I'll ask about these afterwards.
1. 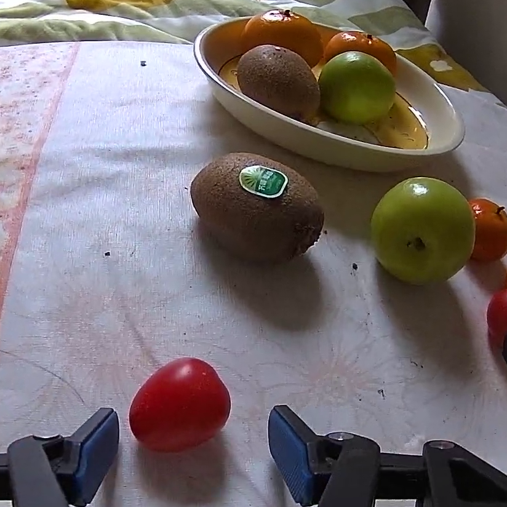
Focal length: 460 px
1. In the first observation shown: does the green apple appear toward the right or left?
right
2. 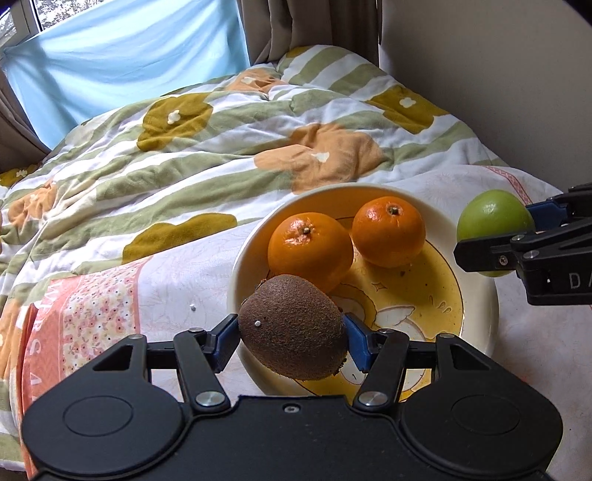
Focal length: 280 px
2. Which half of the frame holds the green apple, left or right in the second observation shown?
right
